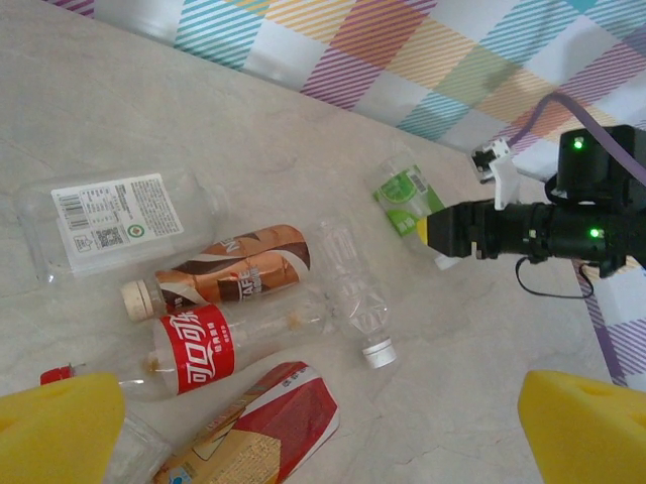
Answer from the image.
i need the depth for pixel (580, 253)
Around 36.9 centimeters
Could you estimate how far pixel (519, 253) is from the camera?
Around 42.3 centimeters
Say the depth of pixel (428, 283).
Around 52.8 centimeters
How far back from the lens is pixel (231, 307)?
Around 33.6 centimeters
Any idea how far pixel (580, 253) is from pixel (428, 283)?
Around 19.3 centimeters
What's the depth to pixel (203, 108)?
Around 46.5 centimeters
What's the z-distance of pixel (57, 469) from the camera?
Around 7.2 centimeters
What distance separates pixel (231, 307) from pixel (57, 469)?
Around 26.6 centimeters
